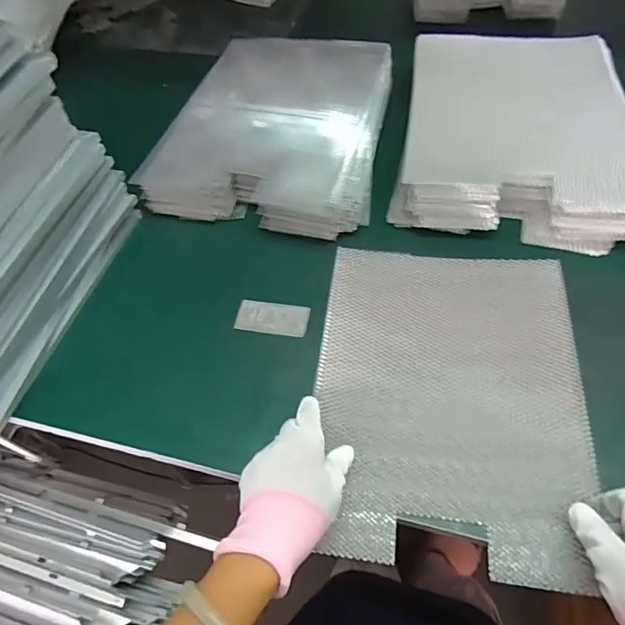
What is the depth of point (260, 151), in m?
0.64
